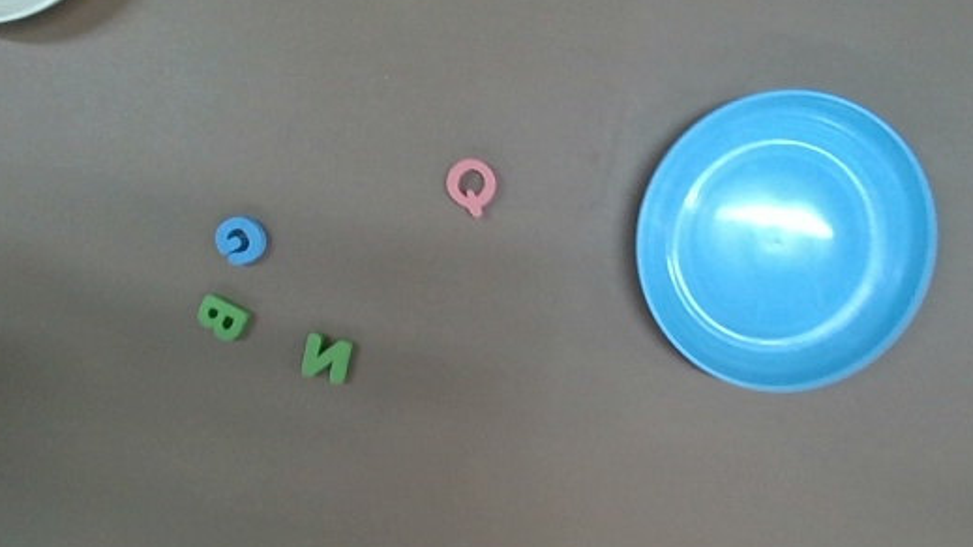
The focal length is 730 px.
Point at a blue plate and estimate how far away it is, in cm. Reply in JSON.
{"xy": [790, 221], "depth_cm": 49.2}
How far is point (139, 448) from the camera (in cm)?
51.8
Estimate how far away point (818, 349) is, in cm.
49.8
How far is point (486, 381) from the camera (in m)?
0.514
